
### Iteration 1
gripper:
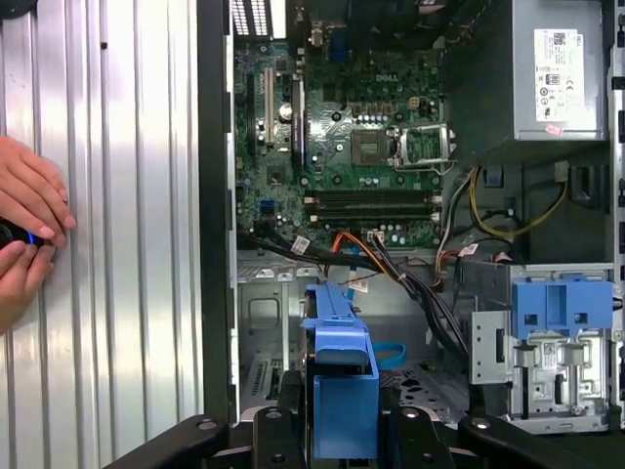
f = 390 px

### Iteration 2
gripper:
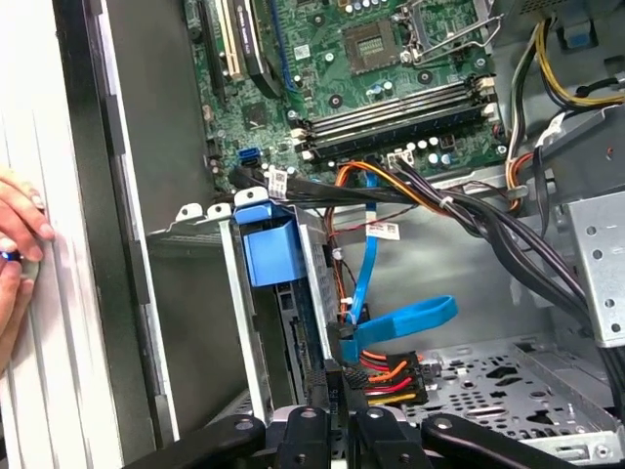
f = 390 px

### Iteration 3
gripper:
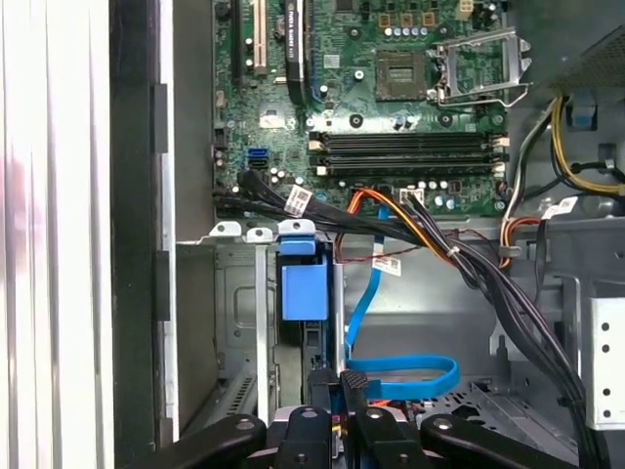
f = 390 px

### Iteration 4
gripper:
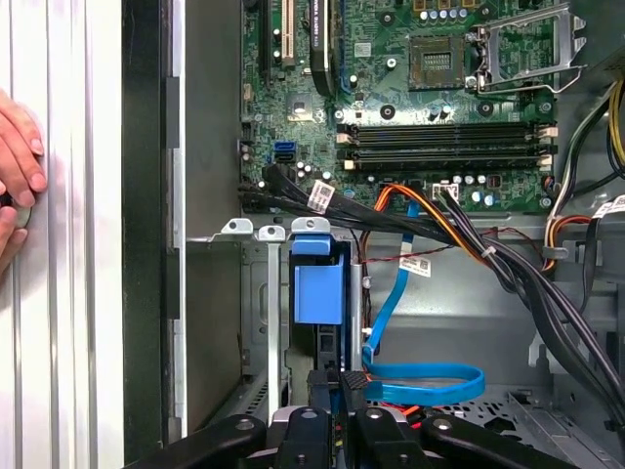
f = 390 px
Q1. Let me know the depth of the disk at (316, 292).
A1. Somewhere near 6.9 in.

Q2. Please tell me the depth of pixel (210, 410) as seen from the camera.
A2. That's 9.7 in.

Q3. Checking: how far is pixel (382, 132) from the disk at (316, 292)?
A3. Straight line: 6.9 in.

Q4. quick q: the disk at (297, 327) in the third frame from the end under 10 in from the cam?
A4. Yes

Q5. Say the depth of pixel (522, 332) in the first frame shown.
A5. Close to 12.3 in.

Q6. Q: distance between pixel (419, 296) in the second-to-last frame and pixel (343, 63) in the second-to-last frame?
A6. Roughly 8.3 in in a straight line.

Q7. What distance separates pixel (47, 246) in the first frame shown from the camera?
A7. Around 17.4 in.

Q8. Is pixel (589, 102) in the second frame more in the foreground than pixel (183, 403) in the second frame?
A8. No

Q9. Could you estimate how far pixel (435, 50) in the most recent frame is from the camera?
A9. 12.0 in, roughly.

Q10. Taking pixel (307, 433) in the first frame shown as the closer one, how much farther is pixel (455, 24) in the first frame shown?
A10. About 10.9 in.

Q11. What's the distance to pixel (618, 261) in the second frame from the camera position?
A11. 6.1 in, roughly.

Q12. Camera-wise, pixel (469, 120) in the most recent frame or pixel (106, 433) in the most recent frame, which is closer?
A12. That's pixel (469, 120) in the most recent frame.

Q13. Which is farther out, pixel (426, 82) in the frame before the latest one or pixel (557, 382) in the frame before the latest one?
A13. Pixel (426, 82) in the frame before the latest one is deeper.

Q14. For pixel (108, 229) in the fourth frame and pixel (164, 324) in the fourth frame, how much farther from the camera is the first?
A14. It's 7.6 in deeper.

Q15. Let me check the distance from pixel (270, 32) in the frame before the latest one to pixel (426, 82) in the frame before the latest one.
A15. Best guess: 5.5 in.

